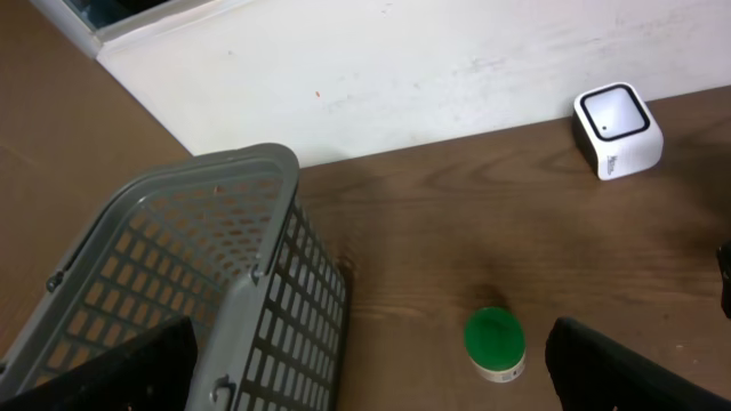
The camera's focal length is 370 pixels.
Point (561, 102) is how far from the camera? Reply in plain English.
Point (561, 102) lies at roughly 64.0 cm from the camera.
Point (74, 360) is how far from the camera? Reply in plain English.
Point (74, 360) lies at roughly 41.9 cm from the camera.
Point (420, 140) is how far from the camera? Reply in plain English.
Point (420, 140) lies at roughly 74.3 cm from the camera.
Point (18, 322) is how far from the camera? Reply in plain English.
Point (18, 322) lies at roughly 48.2 cm from the camera.
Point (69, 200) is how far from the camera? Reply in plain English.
Point (69, 200) lies at roughly 57.1 cm from the camera.
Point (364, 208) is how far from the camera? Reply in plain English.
Point (364, 208) lies at roughly 69.8 cm from the camera.
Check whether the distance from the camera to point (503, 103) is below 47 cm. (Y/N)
N
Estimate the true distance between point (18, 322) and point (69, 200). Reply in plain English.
Point (69, 200) lies at a distance from point (18, 322) of about 18.5 cm.
